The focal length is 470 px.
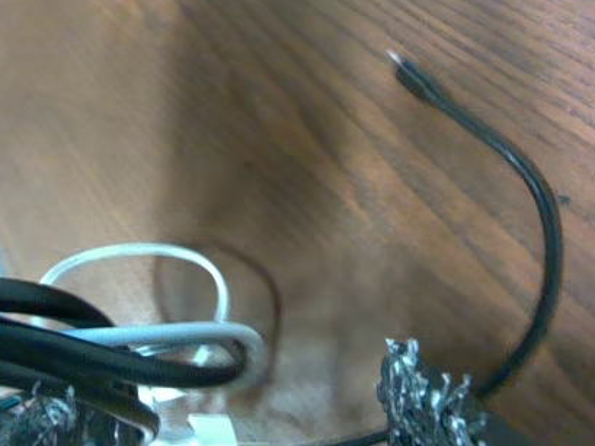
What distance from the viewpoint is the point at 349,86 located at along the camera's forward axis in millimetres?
221

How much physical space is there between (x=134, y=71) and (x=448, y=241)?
0.618ft

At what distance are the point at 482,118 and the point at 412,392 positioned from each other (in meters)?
0.151

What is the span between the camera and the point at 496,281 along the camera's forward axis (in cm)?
17.7

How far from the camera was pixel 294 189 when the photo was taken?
0.680 feet

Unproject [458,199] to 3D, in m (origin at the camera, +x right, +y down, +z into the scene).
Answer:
(0.061, -0.009, 0.190)

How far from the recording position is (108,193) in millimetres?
229

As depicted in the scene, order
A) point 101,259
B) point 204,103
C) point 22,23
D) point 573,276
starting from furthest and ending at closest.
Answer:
point 22,23, point 204,103, point 101,259, point 573,276

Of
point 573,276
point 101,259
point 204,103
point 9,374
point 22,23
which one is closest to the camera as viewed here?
point 9,374

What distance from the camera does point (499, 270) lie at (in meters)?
0.178

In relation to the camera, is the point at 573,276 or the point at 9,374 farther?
the point at 573,276

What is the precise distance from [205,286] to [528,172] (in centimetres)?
13.4

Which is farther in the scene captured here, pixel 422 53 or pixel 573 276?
pixel 422 53

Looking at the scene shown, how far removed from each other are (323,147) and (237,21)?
96 millimetres

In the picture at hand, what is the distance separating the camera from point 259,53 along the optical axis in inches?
9.47

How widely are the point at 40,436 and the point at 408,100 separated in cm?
19.0

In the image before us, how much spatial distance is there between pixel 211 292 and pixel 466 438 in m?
0.146

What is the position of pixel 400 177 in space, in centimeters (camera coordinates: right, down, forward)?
(4.1, -1.8, 19.9)

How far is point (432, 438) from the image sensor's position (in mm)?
73

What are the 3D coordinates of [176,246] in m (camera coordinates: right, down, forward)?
(-0.055, 0.011, 0.210)

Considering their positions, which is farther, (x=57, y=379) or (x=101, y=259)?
(x=101, y=259)

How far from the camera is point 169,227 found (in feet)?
0.702

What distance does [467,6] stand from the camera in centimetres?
22.3
